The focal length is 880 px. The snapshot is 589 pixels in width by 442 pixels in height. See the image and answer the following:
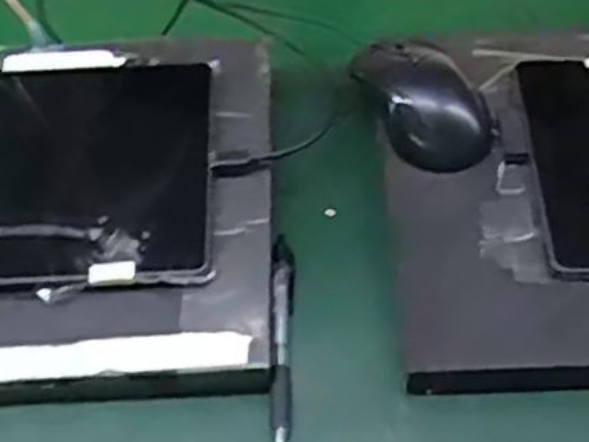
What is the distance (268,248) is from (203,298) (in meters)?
0.051

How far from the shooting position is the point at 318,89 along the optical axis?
0.588m

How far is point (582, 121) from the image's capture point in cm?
76.6

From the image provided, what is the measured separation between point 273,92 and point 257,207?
0.098 m

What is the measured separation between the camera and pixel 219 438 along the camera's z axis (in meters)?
0.465

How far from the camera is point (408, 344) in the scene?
490 mm

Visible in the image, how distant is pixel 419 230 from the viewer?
0.526 metres

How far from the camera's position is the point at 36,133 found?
72.6cm

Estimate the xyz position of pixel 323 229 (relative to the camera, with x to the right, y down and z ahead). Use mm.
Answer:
(18, 6, 544)

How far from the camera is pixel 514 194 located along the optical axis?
526 mm

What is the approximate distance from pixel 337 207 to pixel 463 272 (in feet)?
0.309

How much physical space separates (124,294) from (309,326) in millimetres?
105

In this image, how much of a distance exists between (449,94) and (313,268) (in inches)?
5.38

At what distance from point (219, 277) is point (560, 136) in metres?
0.418

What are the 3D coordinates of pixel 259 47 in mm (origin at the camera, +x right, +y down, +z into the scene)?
(-23, -116, 599)

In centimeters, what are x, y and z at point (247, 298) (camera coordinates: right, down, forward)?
(-2.6, 4.4, 49.4)

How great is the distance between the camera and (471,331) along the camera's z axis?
1.606 ft

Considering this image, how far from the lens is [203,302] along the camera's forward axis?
0.486m
